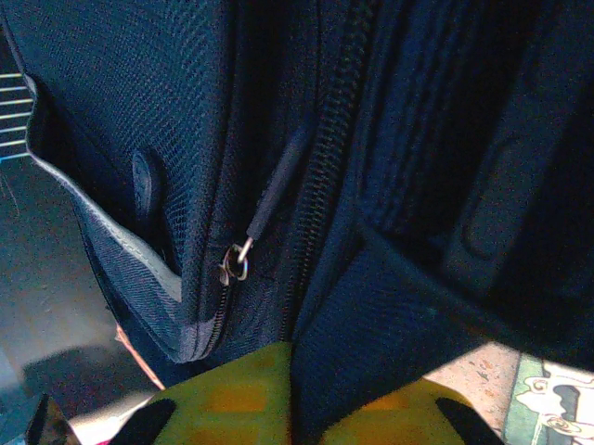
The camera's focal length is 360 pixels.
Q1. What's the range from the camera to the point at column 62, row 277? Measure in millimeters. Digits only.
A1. 533

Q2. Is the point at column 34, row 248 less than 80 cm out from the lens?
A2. Yes.

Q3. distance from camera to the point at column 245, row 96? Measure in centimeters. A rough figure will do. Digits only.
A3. 8

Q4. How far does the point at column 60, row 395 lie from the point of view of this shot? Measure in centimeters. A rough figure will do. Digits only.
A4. 53

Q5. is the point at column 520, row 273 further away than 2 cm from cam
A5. Yes.

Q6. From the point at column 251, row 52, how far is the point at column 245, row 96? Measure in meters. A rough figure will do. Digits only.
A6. 0.01

